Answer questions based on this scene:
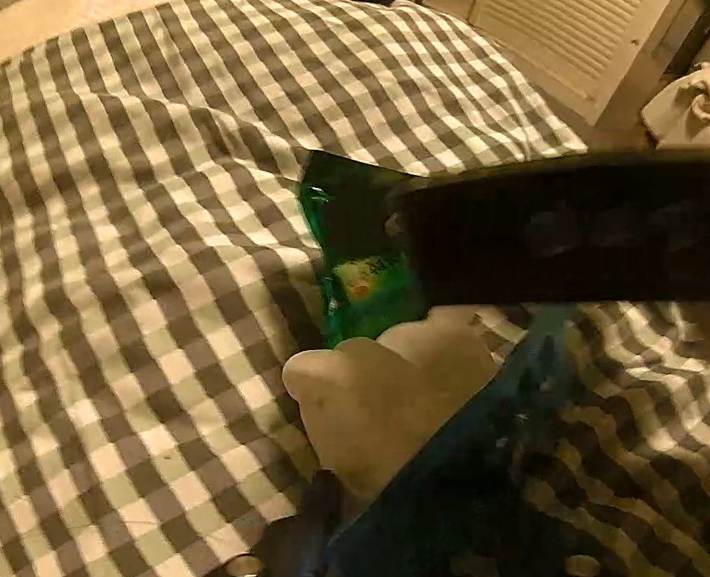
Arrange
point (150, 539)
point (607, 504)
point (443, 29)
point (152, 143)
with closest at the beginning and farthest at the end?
point (150, 539) < point (607, 504) < point (152, 143) < point (443, 29)

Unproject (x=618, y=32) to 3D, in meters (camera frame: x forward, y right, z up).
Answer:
(1.401, 1.024, 1.145)

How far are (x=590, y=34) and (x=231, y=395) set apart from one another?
206.8 centimetres

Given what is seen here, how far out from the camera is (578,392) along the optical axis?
6.14 inches

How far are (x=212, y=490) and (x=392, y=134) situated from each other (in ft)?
0.61

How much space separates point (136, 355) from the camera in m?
0.14

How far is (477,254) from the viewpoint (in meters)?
0.07

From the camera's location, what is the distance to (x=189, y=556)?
10.3 cm

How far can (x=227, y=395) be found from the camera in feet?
0.45

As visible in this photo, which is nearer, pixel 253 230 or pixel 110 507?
pixel 110 507

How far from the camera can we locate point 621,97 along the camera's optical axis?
158.7cm

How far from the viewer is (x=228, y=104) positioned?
21.6 cm

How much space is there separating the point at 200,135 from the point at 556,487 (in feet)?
0.72

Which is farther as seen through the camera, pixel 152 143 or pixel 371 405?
pixel 152 143

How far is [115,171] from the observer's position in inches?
7.32

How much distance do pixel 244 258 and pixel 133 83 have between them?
0.15 m

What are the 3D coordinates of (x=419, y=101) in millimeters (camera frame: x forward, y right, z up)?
(232, 33, 106)

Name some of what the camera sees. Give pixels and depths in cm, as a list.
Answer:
- sachet (359, 267): 13.8 cm
